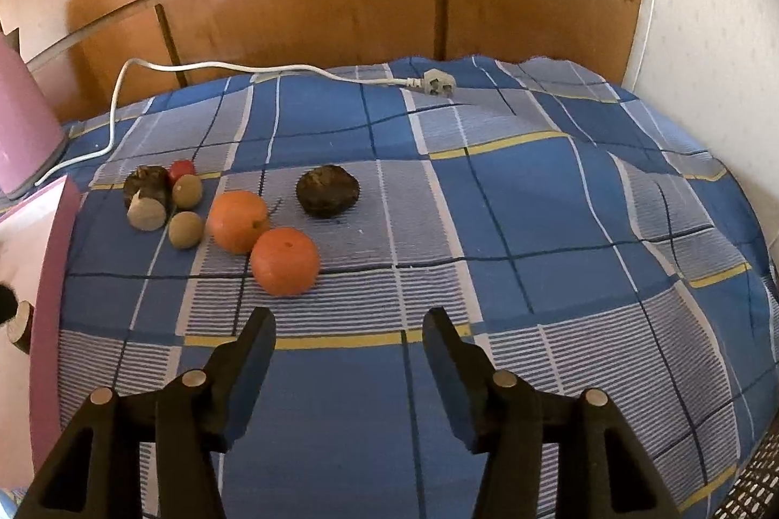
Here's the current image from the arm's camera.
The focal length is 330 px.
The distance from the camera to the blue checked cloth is 19.7 cm.
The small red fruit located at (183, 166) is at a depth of 25.3 cm.
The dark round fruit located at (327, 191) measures 4.1 cm across.
